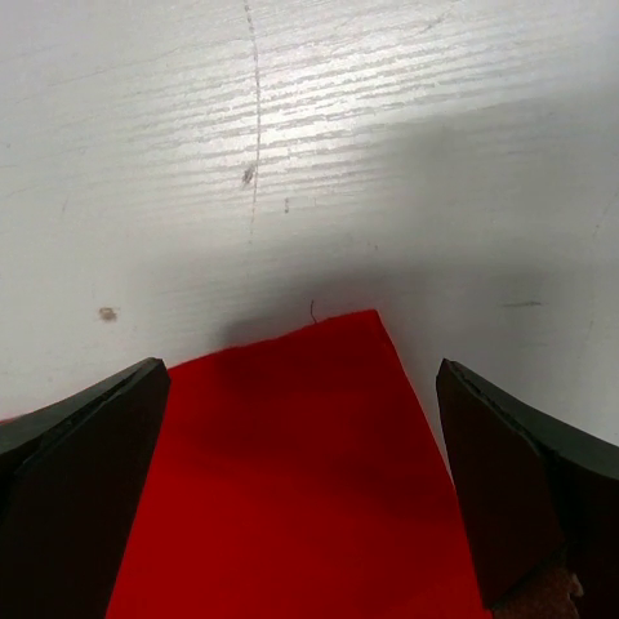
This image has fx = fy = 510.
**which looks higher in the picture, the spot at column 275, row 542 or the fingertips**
the fingertips

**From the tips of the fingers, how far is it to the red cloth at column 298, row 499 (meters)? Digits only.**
0.069

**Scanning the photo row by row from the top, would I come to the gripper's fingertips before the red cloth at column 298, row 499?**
yes

